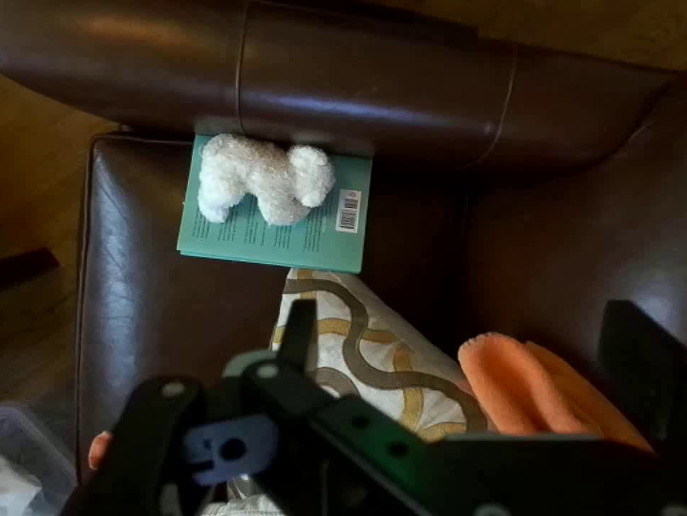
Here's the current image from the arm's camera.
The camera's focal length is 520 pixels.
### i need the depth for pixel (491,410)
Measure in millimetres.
approx. 516 mm

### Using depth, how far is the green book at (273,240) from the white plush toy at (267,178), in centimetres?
approx. 8.9 cm

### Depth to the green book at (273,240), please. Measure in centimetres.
approx. 69.9 cm

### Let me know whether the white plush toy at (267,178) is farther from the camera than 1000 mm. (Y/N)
N

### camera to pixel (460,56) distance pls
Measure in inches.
approx. 21.6 in

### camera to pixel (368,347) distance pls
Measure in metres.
approx. 0.599 m

